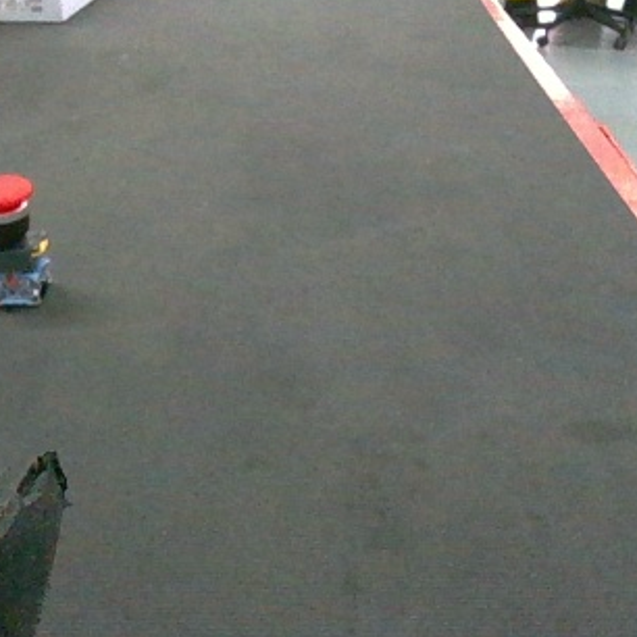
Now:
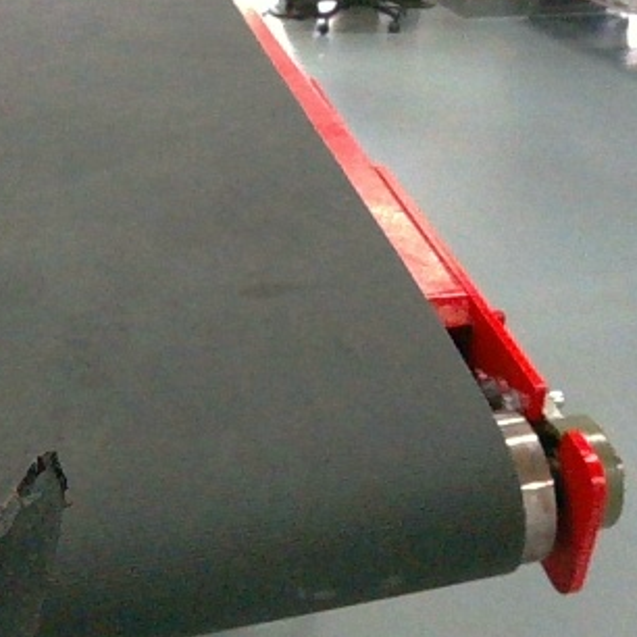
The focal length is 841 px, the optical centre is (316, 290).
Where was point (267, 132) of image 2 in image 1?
[557, 192]
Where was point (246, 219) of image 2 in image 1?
[552, 314]
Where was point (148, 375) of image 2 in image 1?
[460, 545]
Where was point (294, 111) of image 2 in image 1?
[585, 166]
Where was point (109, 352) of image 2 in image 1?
[405, 499]
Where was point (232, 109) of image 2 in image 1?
[511, 157]
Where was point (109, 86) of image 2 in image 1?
[368, 116]
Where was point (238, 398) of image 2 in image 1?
[584, 605]
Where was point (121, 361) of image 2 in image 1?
[422, 515]
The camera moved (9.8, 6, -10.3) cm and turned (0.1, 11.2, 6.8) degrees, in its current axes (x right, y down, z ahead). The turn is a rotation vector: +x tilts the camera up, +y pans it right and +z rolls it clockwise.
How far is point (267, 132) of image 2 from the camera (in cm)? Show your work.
In image 1: (557, 192)
Lens distortion: small
With the camera's turn undone = (557, 192) rotated by (-0.1, -11.2, -6.8) degrees = (374, 179)
Shift in x = 374 - 267 = 107 px
Pixels from centre = 374 - 316 = 58 px
Depth = (focal length · move right - pixels from centre · move ahead) / shift = (841 · 9.8 - 58 · (-10.3)) / 107 = (8241.8 - (-597.4)) / 107 = 8839.2 / 107 = 82.6 cm
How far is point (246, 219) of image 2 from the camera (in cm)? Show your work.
In image 1: (552, 314)
Lens distortion: small
With the camera's turn undone = (552, 314) rotated by (-0.1, -11.2, -6.8) degrees = (383, 297)
Shift in x = 383 - 246 = 137 px
Pixels from centre = 383 - 316 = 67 px
Depth = (focal length · move right - pixels from centre · move ahead) / shift = (841 · 9.8 - 67 · (-10.3)) / 137 = (8241.8 - (-690.1)) / 137 = 8931.9 / 137 = 65.2 cm
